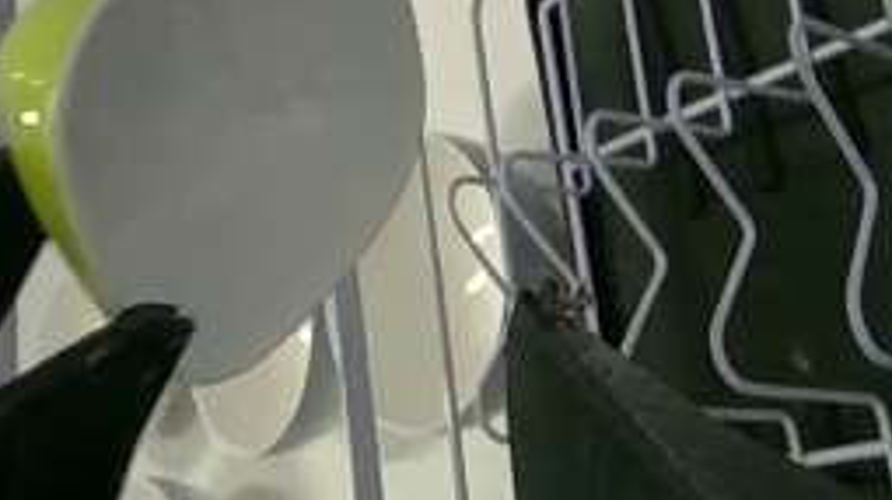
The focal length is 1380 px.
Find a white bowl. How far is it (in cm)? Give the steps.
Location: (404, 277)
Endpoints: (433, 138), (433, 431)
Span in pixels = 431 − 138 = 293 px
Real span ≈ 11.5 cm
Distance from the camera = focal length × real span / span in pixels = 1380 × 11.5 / 293 = 54.2 cm
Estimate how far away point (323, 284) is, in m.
0.307
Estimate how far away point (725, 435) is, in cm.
10.3
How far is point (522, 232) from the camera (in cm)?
50.1
